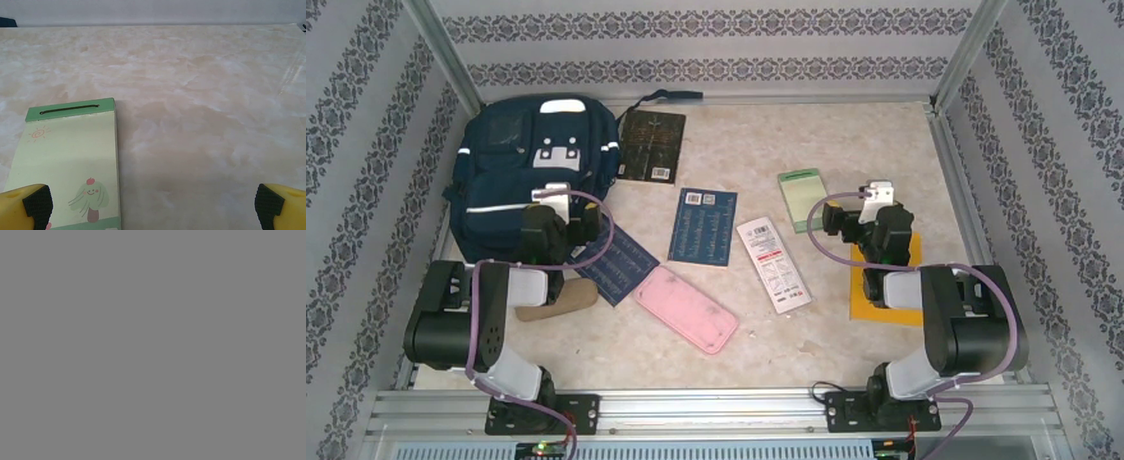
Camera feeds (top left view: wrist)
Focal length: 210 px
Operator: Estimate how far the green notepad at 73,161 lies from point 27,175 in the physical scene. I need it in mm.
Robot: 38 mm
Operator: How distant is point 198,45 from point 241,93, in mm?
Robot: 122 mm
Operator: is point 241,93 more distant from the lens than the green notepad at 73,161
Robot: yes
Operator: Quick check: how far is point 206,57 from point 292,132, in mm?
Robot: 158 mm
Operator: In this picture, how far from the camera is point 292,132, in mm?
Robot: 218 mm
Operator: Is point 124,87 more in the foreground than point 22,154?
Robot: no
Operator: What distance is point 27,175 from the camera at, in mm?
Robot: 175 mm
